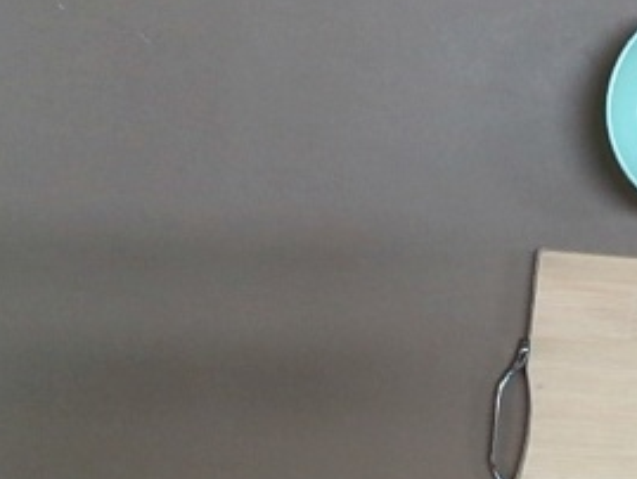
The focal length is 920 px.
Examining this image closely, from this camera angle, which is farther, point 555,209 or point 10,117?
point 10,117

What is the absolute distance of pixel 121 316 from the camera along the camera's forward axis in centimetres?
62.0

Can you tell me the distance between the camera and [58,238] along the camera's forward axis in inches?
24.41

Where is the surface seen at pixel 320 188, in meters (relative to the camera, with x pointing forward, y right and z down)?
(0.594, 0.003, -0.033)

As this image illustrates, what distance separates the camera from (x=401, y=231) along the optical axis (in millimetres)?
590

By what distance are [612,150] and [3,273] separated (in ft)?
1.315

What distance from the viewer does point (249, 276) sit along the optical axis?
0.606 m

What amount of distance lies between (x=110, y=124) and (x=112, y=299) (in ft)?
0.371

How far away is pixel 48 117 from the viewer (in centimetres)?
61.2

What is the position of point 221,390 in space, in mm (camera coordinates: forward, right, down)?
(618, -61, 98)

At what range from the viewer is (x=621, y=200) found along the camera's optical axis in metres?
0.569

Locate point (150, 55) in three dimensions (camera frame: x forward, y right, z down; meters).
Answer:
(0.598, -0.105, -0.117)

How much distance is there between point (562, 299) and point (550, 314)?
12 millimetres

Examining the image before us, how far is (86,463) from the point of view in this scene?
2.085ft

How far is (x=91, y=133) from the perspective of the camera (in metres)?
0.609

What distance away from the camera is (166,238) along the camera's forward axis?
61.0 centimetres

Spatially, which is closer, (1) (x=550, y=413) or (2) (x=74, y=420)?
(1) (x=550, y=413)

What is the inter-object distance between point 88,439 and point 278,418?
0.126 meters

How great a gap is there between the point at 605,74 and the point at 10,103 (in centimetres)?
38.0

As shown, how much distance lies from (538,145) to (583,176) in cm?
3.5
